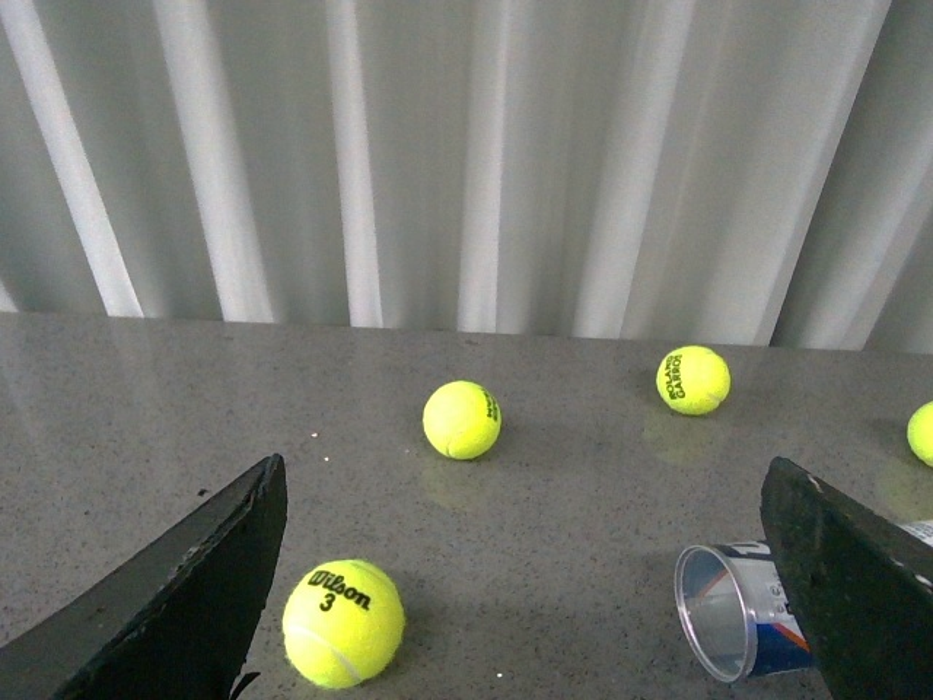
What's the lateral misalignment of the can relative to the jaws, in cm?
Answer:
Maybe 15.9 cm right.
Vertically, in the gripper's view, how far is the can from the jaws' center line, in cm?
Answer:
27.9 cm down in the tool frame.
